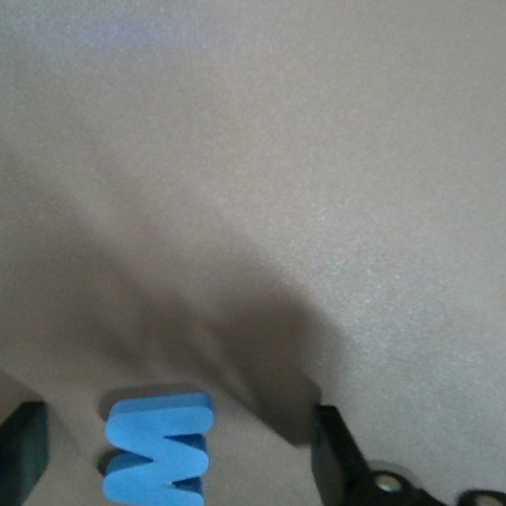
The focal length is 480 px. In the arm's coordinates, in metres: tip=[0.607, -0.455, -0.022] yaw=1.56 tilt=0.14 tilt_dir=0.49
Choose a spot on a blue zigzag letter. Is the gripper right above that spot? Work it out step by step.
Blue zigzag letter: pixel (154, 475)
Spot straight below the gripper: (181, 430)
Error right in the picture: about -0.009 m
Error up in the picture: about 0.002 m
Picture right, in the arm's axes = (cos(yaw), sin(yaw)) = (cos(1.56), sin(1.56)) = (0.011, 1.000)
Picture up, in the arm's axes = (-sin(yaw), cos(yaw)) = (-1.000, 0.011)
Move = error right * picture right + error up * picture up = -0.009 * (0.011, 1.000) + 0.002 * (-1.000, 0.011) = (-0.002, -0.009) m
Target = tip + move = (0.607, -0.455) + (-0.002, -0.009) = (0.605, -0.464) m
Length of the move = sqrt((-0.002)^2 + (-0.009)^2) = 0.009 m
Lined up (within 0.02 m)? 0.009 < 0.02, so yes
